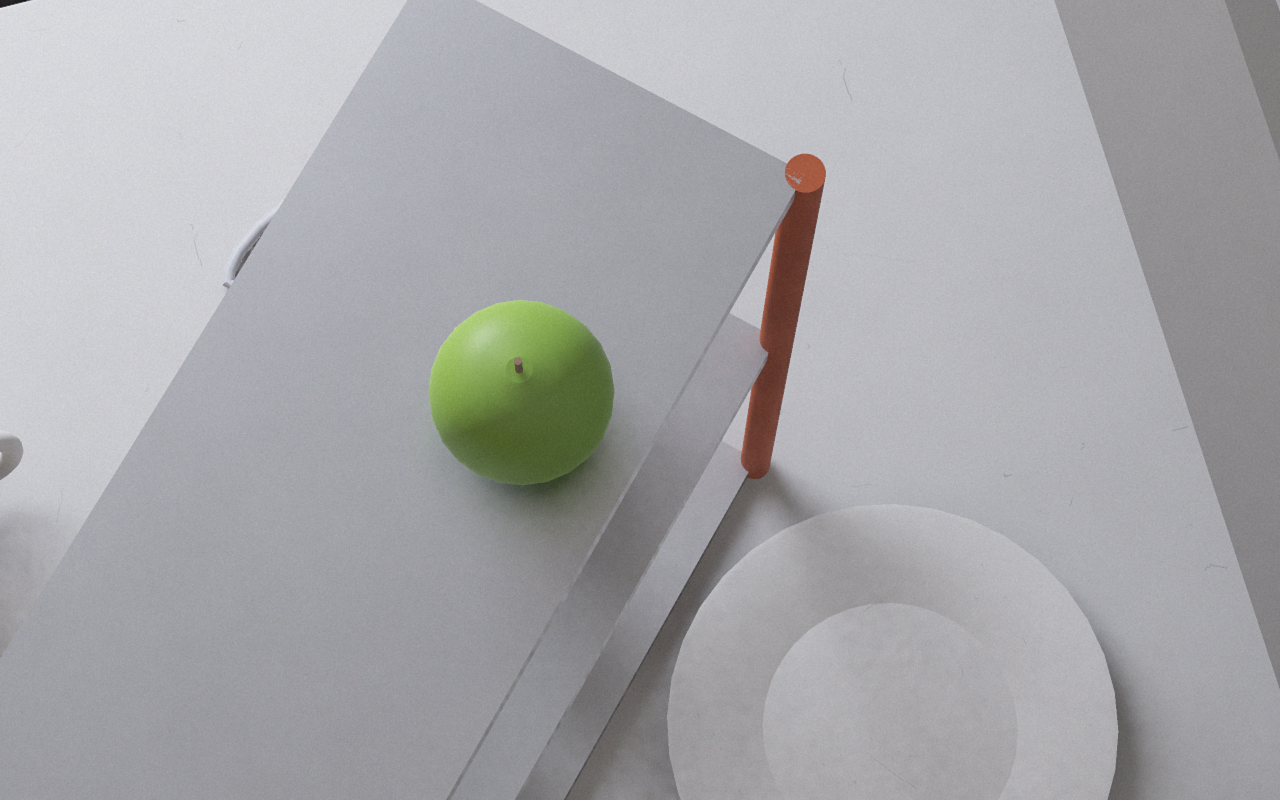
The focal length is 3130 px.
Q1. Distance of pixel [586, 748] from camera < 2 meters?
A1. yes

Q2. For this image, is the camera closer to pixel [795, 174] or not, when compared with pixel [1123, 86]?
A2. yes

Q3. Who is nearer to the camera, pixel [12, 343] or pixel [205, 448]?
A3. pixel [205, 448]

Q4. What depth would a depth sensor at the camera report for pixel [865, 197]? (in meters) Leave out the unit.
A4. 1.51

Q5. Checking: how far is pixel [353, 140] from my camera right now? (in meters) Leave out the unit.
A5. 1.08

